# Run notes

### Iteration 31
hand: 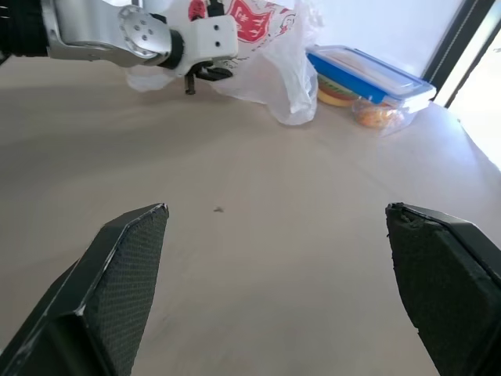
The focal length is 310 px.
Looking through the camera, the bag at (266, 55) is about forty-four centimetres away.

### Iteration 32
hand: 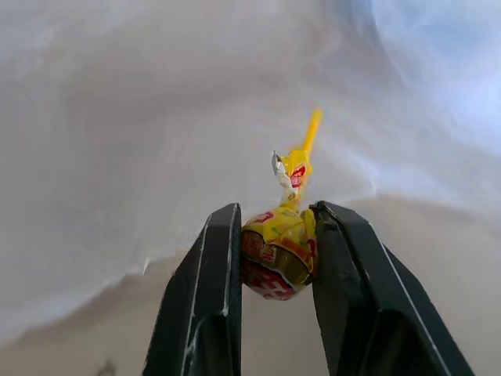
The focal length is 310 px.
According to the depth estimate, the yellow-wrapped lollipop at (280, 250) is eight centimetres from the camera.
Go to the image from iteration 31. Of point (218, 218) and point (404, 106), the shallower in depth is point (218, 218).
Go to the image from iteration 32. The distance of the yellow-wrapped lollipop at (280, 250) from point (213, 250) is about two centimetres.
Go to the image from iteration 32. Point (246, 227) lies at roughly nine centimetres from the camera.
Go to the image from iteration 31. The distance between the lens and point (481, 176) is forty-five centimetres.
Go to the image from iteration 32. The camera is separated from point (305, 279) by eight centimetres.
